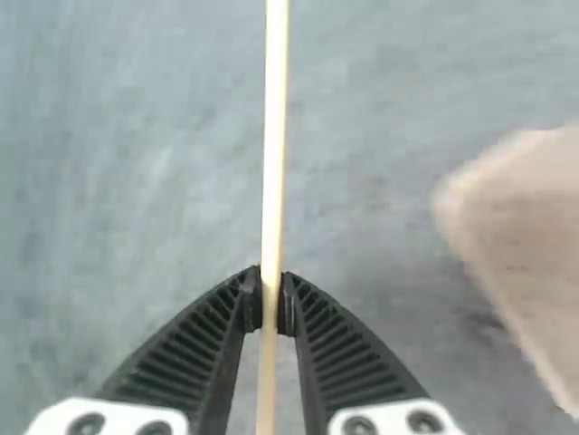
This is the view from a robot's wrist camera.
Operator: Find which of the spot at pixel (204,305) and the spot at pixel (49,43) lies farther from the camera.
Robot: The spot at pixel (49,43).
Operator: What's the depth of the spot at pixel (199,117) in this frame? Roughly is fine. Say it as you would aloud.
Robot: Twenty-one centimetres.
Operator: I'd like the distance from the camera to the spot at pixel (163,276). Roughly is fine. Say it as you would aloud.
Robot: Twenty centimetres.
